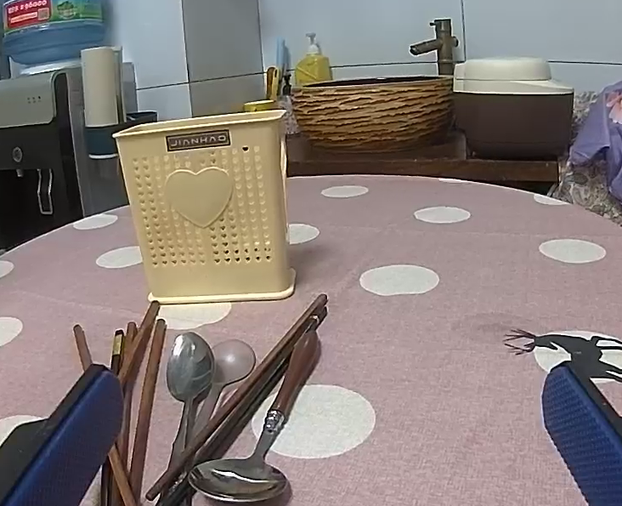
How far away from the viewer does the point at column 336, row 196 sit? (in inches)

Approx. 30.4 inches.

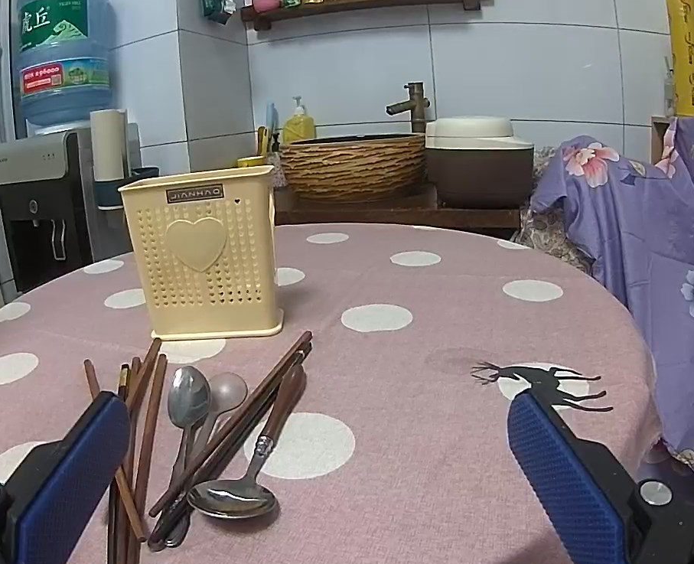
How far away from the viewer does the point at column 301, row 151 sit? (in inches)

Approx. 41.4 inches.

